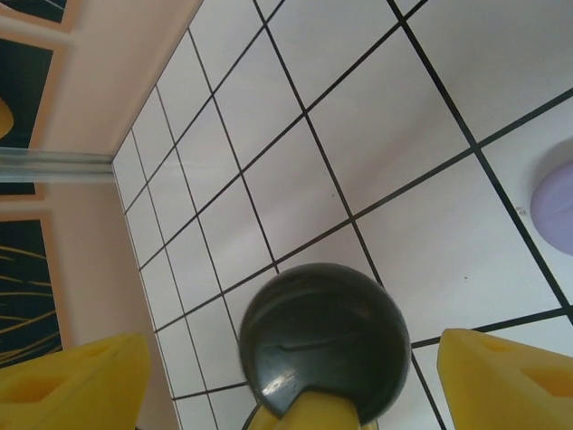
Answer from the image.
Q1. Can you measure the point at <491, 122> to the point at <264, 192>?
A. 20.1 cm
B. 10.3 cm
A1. A

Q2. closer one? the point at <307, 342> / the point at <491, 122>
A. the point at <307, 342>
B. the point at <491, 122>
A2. A

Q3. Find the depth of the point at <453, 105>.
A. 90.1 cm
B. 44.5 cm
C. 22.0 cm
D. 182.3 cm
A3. C

